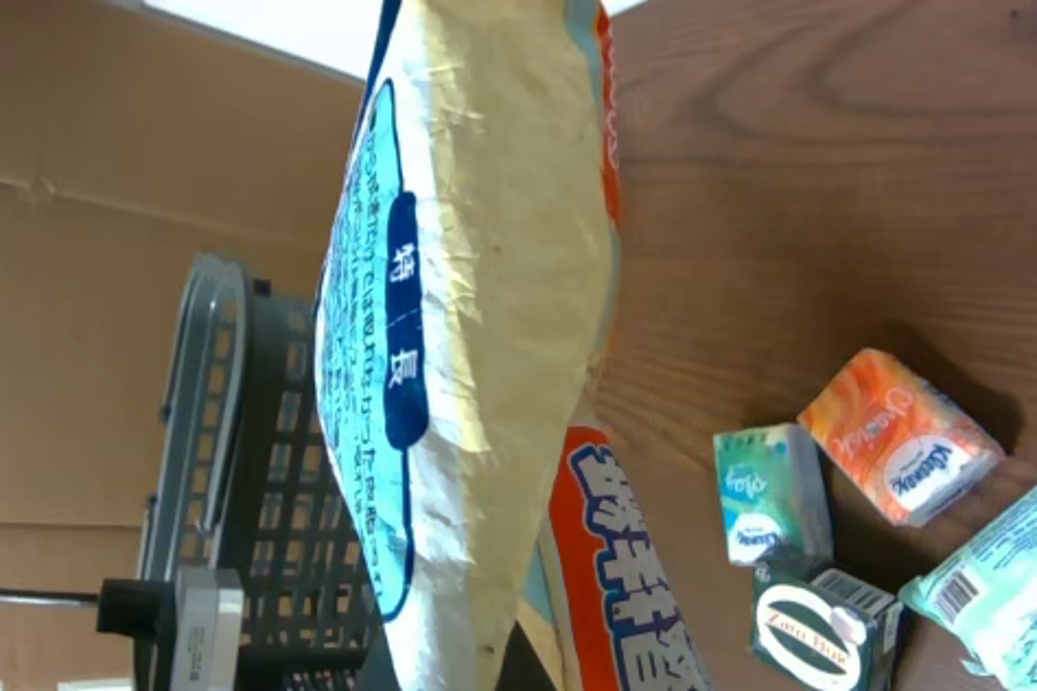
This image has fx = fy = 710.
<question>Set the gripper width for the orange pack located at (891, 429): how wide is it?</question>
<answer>About 55 millimeters</answer>
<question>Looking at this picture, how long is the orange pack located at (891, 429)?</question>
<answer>About 77 millimeters</answer>
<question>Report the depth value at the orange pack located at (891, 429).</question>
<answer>About 335 millimeters</answer>
